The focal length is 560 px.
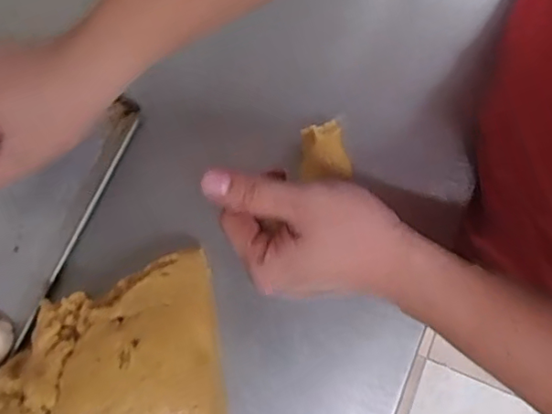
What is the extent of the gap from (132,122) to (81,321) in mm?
162

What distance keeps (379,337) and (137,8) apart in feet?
0.97

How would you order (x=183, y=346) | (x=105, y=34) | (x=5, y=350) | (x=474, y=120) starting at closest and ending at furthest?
(x=105, y=34)
(x=183, y=346)
(x=5, y=350)
(x=474, y=120)

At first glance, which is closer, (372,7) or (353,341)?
(353,341)

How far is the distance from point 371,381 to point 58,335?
231 mm

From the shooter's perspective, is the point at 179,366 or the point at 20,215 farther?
the point at 20,215

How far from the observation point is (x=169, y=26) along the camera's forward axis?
0.33 metres

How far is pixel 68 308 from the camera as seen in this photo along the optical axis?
1.283 ft

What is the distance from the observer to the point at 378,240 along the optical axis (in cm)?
31.6

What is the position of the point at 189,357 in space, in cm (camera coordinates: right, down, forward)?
(-5.6, 9.8, 36.6)

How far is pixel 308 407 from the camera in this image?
1.402 feet

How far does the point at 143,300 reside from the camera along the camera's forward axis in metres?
0.38

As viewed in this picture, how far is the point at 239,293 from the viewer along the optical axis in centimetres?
43.1

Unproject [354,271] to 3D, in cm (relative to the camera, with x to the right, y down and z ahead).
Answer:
(4.4, 3.7, 31.8)

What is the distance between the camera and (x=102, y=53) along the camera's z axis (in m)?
0.34

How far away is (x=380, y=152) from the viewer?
19.00 inches

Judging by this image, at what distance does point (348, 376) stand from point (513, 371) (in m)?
0.16

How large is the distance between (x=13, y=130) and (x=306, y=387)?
0.28m

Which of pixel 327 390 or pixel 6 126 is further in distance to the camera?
pixel 327 390

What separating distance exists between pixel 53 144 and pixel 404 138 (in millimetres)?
286

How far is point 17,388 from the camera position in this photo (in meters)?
0.37

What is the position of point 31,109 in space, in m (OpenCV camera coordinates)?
(-0.154, -0.062, 0.350)

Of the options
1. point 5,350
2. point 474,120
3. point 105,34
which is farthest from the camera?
point 474,120
